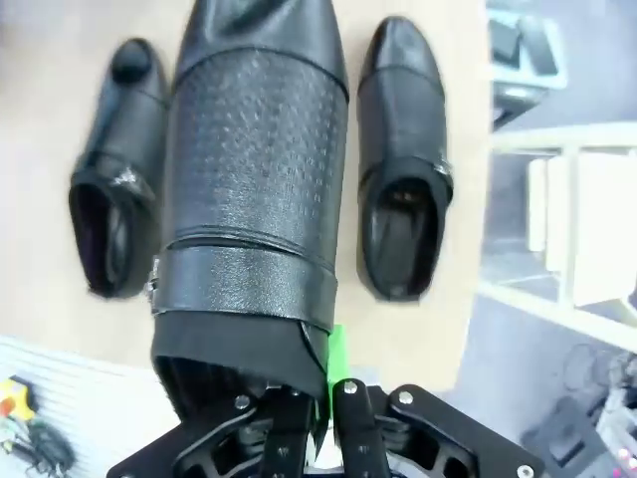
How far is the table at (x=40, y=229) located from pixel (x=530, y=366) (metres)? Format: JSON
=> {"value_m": 1.709}
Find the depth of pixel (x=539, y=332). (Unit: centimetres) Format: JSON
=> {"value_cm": 131.2}
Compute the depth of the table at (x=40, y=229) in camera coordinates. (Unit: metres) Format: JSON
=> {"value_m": 0.377}
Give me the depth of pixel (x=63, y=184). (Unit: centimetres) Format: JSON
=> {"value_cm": 36.3}
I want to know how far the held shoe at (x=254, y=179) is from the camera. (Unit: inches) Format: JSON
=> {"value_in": 4.3}
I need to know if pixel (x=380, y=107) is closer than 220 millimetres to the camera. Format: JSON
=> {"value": false}
